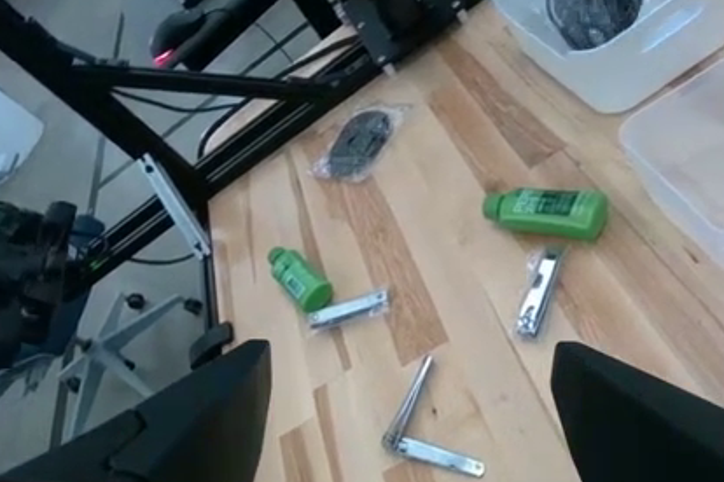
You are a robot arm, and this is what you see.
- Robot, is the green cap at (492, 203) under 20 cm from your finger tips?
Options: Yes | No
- No
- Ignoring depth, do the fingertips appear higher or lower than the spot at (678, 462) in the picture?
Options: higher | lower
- higher
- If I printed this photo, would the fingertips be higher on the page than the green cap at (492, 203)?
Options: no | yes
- no
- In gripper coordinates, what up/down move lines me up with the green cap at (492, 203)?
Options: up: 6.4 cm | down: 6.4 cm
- down: 6.4 cm
